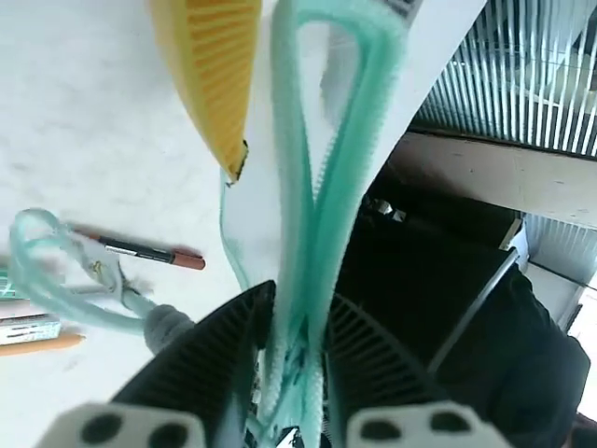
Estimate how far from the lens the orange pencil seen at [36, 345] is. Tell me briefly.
Somewhere near 324 mm.
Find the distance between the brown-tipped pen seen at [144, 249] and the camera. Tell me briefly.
The camera is 360 mm from the brown-tipped pen seen at [144, 249].
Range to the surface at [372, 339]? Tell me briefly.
I'd estimate 101 mm.
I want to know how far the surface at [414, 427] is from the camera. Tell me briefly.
The depth is 74 mm.
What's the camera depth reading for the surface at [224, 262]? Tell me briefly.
Around 444 mm.
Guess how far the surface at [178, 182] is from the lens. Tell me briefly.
That's 359 mm.
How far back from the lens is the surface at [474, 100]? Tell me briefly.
I'd estimate 1053 mm.
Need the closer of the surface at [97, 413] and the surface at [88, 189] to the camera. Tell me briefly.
The surface at [97, 413] sits closer.
